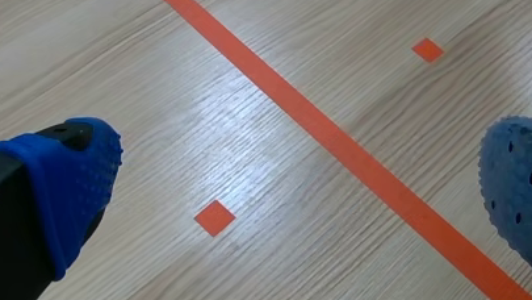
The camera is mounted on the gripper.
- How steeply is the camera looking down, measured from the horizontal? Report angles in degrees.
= 62
